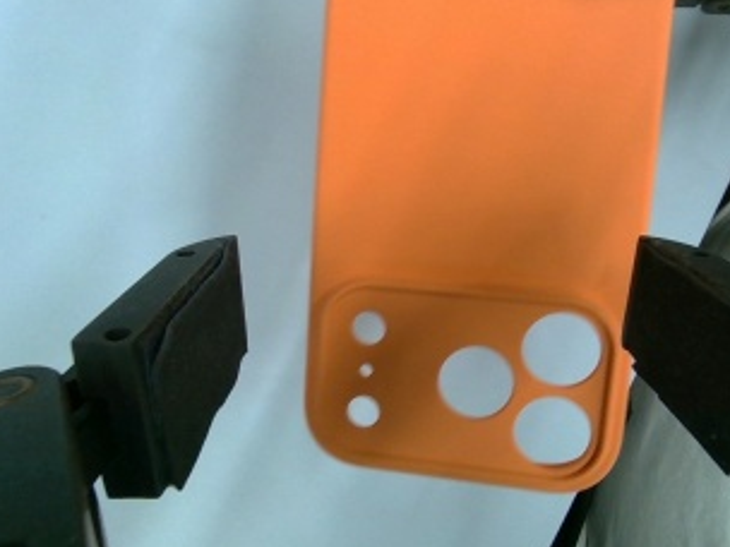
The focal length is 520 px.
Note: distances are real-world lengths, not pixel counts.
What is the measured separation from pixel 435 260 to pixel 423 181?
0.057 feet

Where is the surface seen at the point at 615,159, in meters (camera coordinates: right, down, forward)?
(0.053, -0.024, 0.106)

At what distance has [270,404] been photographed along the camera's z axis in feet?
0.635

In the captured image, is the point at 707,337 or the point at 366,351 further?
the point at 366,351

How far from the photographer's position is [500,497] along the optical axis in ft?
0.725

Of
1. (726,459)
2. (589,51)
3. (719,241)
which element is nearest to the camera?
(726,459)

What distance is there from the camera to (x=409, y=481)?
210mm

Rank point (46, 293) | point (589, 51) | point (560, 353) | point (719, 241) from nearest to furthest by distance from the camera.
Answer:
point (589, 51) < point (46, 293) < point (560, 353) < point (719, 241)

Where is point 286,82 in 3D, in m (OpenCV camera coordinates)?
(-0.027, -0.068, 0.186)

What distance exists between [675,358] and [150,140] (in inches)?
6.52

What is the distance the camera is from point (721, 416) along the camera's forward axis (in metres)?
0.071

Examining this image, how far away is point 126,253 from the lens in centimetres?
17.9

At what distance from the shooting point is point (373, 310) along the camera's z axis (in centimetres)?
11.6

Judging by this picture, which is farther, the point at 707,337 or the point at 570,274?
the point at 570,274

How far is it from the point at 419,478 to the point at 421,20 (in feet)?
0.563

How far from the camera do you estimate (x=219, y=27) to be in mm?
180

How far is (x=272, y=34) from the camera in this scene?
18.4cm

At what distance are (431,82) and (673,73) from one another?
0.588 ft

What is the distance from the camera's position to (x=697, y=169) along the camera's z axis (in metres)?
0.232

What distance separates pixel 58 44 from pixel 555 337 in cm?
21.2

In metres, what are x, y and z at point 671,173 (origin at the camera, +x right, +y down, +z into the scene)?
(0.141, -0.046, 0.229)

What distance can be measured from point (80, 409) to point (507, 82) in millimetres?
95

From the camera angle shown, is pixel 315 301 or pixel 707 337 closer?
pixel 707 337
